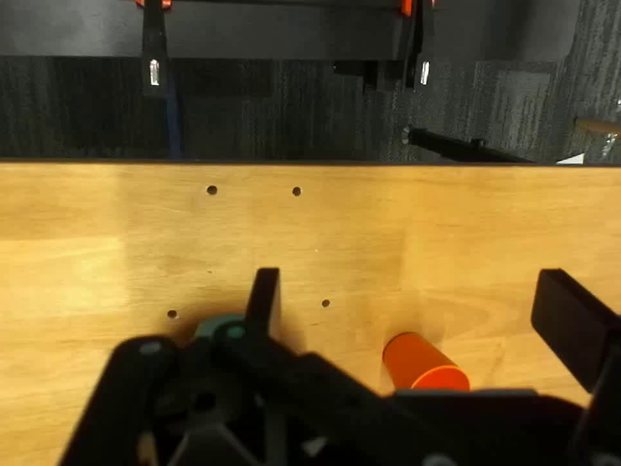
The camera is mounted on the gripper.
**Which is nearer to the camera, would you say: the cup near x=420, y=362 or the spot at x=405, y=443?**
spot at x=405, y=443

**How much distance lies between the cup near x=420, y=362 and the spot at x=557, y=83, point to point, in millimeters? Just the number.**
1294

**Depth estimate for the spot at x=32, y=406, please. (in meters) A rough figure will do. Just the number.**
0.48

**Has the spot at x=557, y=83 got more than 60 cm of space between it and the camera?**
yes

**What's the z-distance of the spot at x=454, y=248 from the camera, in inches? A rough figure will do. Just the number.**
21

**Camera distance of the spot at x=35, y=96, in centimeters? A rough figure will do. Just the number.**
110

